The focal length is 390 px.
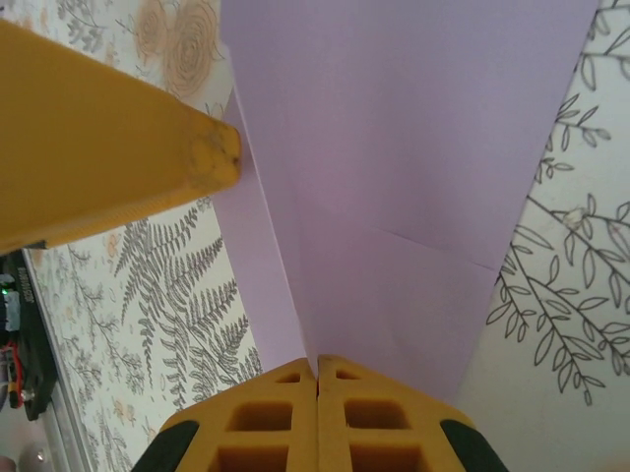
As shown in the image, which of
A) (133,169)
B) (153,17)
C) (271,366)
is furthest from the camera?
(153,17)

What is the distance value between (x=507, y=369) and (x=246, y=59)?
128 mm

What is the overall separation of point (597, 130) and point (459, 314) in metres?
0.047

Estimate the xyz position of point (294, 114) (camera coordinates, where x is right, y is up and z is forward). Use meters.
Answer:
(-0.007, 0.038, 0.122)

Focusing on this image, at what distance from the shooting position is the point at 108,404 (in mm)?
238

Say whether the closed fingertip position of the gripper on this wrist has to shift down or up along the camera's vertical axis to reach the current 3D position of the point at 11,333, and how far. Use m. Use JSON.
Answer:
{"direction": "down", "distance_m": 0.052}

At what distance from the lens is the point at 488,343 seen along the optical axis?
0.088 m

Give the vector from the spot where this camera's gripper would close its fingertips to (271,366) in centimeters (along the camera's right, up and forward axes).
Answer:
(-1.6, -1.2, 4.4)

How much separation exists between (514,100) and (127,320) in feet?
0.703

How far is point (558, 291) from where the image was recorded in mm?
79

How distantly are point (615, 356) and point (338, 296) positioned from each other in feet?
0.209

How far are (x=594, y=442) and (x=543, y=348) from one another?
1.9 cm

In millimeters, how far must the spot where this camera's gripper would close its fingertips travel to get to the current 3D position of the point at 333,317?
22

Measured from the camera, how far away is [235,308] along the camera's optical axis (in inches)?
5.92

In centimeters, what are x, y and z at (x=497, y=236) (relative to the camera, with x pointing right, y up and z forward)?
(4.0, 0.0, 8.6)

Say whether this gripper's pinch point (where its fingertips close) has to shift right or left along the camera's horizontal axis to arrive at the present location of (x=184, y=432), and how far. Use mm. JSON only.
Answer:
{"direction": "left", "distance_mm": 21}

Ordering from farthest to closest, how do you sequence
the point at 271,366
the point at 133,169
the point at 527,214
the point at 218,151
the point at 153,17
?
the point at 153,17 → the point at 271,366 → the point at 218,151 → the point at 527,214 → the point at 133,169

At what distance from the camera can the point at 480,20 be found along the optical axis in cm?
8.5

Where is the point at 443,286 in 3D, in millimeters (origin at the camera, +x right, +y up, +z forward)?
(31, -12, 93)

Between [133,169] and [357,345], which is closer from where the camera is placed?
[133,169]

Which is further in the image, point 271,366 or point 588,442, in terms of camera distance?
point 271,366

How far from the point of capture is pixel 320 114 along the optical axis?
4.54 inches

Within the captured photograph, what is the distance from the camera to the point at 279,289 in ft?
0.434

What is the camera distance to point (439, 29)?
0.297ft

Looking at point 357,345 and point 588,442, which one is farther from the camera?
point 357,345

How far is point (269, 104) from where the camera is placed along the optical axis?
131mm

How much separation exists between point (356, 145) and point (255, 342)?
0.267 ft
